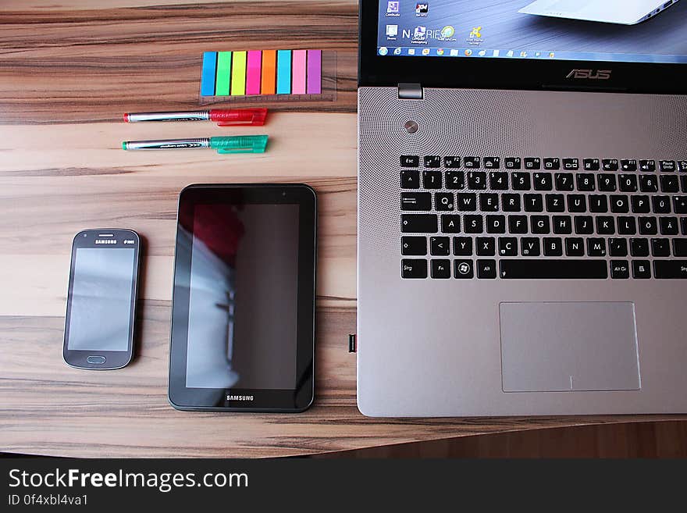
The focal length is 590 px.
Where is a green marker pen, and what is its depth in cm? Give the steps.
Position in the image: (204, 143)
Opposite edges: (122, 144), (265, 143)
Size in pixels = sqrt((265 - 122)**2 + (144 - 143)**2) = 143 px
Physical size ~ 13.4 cm
Distance from the camera = focal length * physical size / size in pixels = 590 * 13.4 / 143 = 55.3 cm
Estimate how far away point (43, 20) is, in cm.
60.8
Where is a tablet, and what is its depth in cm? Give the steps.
Position in the image: (243, 298)
Opposite edges: (237, 411), (250, 184)
Size in pixels = sqrt((250 - 237)**2 + (411 - 184)**2) = 227 px
Physical size ~ 19.3 cm
Distance from the camera = focal length * physical size / size in pixels = 590 * 19.3 / 227 = 50.2 cm
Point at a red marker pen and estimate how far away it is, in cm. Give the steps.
Position in the image: (207, 116)
Opposite edges: (124, 116), (266, 116)
Size in pixels = 266 - 124 = 142 px
Physical size ~ 13.5 cm
Distance from the camera = focal length * physical size / size in pixels = 590 * 13.5 / 142 = 56.1 cm
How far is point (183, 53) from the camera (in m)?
0.593
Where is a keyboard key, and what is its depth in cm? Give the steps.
Position in the image: (553, 269)
Opposite edges: (499, 269), (607, 269)
Size in pixels = 607 - 499 = 108 px
Physical size ~ 9.0 cm
Distance from the camera = focal length * physical size / size in pixels = 590 * 9.0 / 108 = 49.2 cm
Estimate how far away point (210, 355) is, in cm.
49.3
